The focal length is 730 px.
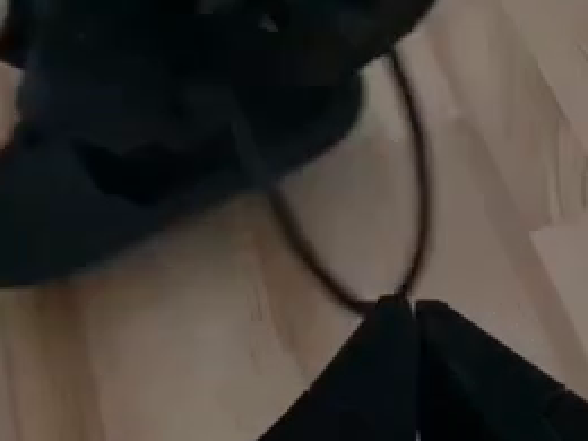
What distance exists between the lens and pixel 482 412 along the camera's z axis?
69 millimetres

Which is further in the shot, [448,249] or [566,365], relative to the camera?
[448,249]

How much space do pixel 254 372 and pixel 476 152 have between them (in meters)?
0.170

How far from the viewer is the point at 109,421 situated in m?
0.408

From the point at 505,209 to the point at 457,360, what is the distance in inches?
12.54

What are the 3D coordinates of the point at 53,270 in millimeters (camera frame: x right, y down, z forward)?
(-125, 26, 392)

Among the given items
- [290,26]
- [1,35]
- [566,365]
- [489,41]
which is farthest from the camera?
[489,41]

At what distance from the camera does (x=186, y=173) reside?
14.49 inches

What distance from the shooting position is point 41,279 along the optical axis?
0.395 m

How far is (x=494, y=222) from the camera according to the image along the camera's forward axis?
1.262 feet

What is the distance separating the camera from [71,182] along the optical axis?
379mm

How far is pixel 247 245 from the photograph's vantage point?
0.420 meters

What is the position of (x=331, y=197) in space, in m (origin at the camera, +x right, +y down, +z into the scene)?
(0.022, -0.013, 0.416)

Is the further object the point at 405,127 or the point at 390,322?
the point at 405,127

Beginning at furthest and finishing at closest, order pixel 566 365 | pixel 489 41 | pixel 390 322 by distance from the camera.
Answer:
pixel 489 41 → pixel 566 365 → pixel 390 322

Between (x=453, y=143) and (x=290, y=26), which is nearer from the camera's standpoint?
(x=290, y=26)

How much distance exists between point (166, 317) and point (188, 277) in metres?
0.026

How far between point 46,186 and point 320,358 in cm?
16.7

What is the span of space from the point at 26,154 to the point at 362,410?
0.361 meters

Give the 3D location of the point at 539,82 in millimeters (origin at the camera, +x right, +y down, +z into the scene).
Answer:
(139, -78, 404)

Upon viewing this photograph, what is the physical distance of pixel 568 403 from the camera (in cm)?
7.1

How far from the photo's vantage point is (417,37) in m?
0.435

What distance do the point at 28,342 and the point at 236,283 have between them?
0.130 meters
